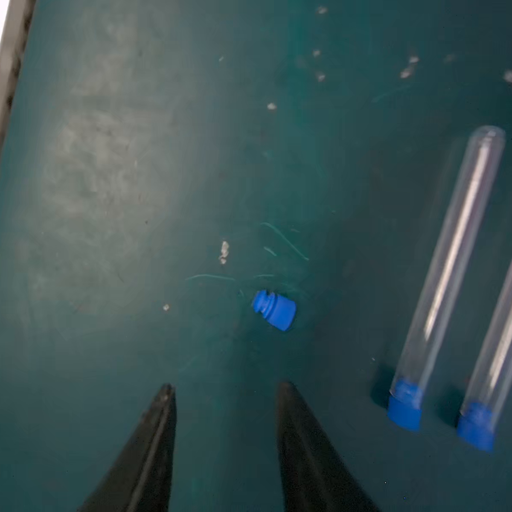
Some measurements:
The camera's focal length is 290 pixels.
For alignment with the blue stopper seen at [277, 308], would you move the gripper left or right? right
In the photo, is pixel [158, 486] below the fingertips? yes
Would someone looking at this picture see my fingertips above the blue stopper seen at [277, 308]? no
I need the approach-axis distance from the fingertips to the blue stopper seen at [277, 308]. 6.5 centimeters
